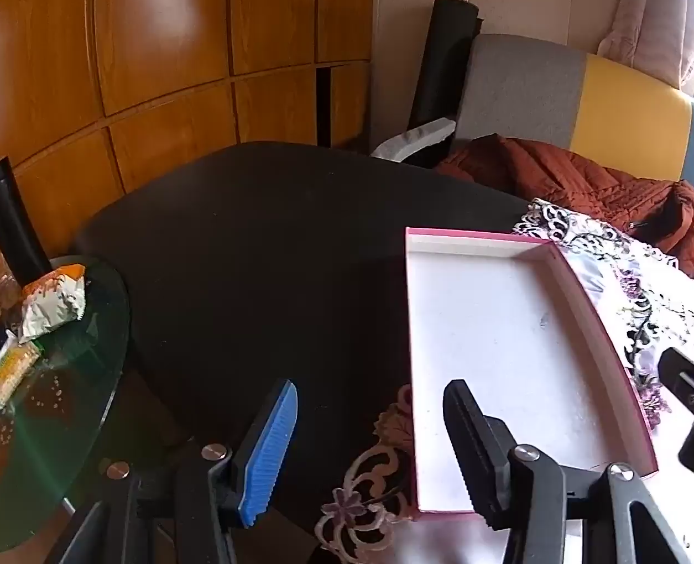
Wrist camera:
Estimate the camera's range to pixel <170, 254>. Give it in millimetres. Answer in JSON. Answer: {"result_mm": 416}
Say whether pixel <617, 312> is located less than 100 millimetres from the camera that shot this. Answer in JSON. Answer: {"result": false}
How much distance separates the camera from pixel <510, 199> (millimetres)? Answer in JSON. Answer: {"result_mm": 510}
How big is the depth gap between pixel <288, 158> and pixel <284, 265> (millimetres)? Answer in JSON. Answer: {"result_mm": 281}
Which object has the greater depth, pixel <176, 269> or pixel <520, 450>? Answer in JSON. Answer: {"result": "pixel <176, 269>"}
